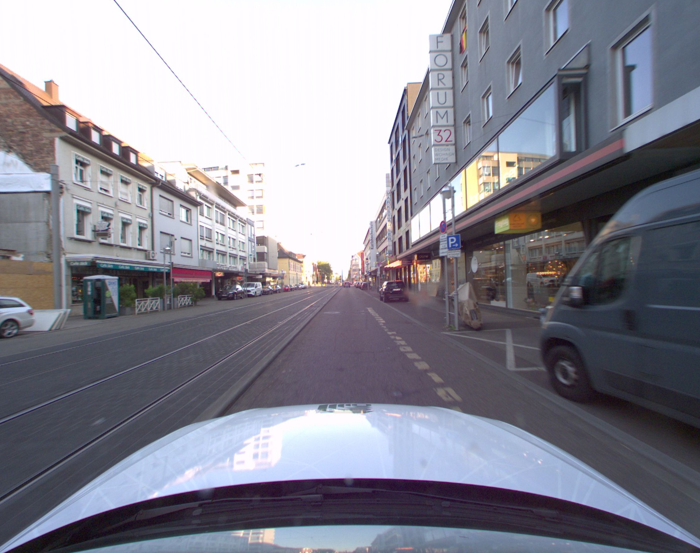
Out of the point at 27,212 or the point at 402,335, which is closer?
the point at 402,335

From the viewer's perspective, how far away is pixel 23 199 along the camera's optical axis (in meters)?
17.9

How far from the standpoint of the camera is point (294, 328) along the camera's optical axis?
10360mm

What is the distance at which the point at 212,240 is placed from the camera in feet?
133

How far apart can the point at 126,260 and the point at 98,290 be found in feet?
13.6

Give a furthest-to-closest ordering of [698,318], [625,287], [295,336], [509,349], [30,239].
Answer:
[30,239] > [295,336] > [509,349] > [625,287] > [698,318]

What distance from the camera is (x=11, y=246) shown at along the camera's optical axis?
58.3ft

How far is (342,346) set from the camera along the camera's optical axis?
7.74m

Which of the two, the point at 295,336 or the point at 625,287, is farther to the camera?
the point at 295,336

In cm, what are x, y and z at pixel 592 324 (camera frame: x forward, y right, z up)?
(370, 267, -52)

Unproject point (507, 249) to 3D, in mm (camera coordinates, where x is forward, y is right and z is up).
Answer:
(13899, 6518, 1092)

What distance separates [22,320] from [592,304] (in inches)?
659

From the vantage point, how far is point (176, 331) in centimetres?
1045

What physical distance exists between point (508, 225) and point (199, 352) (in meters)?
9.56

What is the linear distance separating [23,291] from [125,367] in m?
16.1

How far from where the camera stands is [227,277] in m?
44.3

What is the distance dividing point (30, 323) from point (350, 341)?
1257 cm

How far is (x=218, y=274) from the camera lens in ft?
131

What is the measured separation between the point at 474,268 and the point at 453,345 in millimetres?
10257

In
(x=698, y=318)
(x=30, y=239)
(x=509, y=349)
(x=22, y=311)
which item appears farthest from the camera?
(x=30, y=239)

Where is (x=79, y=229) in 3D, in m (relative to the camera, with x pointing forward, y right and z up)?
(20.41, -17.30, 2.95)

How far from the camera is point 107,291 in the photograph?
17.2m

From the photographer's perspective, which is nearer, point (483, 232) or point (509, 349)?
point (509, 349)
